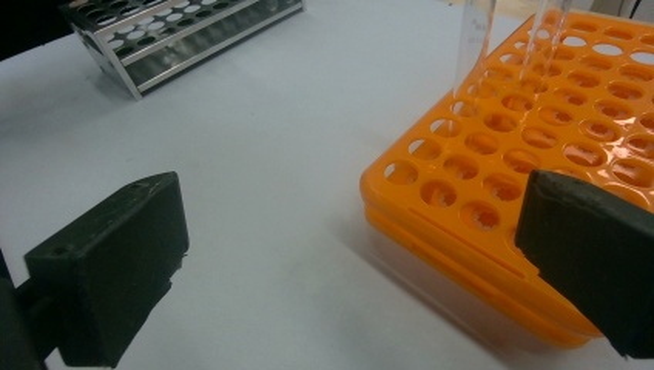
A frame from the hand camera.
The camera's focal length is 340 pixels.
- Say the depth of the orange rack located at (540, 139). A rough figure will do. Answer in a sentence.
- The estimated depth of the orange rack located at (540, 139) from the camera is 18 centimetres.
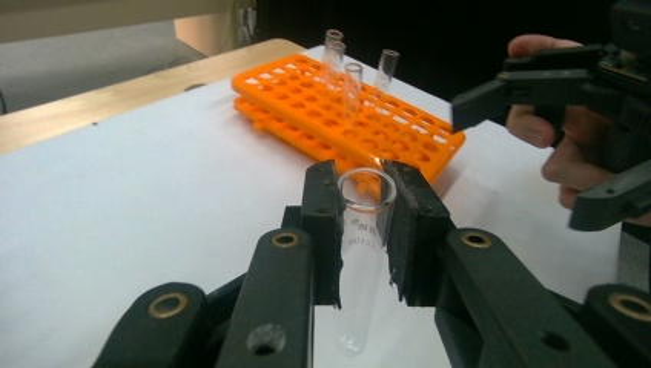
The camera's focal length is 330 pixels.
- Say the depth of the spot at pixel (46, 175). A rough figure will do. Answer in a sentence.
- The estimated depth of the spot at pixel (46, 175) from the camera is 29 centimetres.
